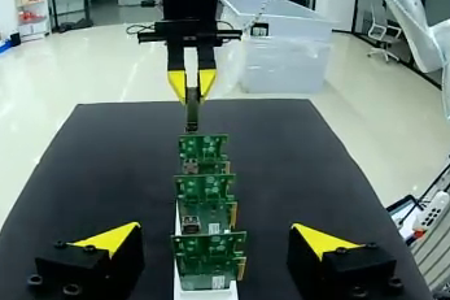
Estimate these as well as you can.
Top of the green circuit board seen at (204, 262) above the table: 14 cm
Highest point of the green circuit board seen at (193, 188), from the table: 15 cm
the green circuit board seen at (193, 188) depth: 29 cm
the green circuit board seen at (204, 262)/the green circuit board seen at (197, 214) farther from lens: The green circuit board seen at (197, 214)
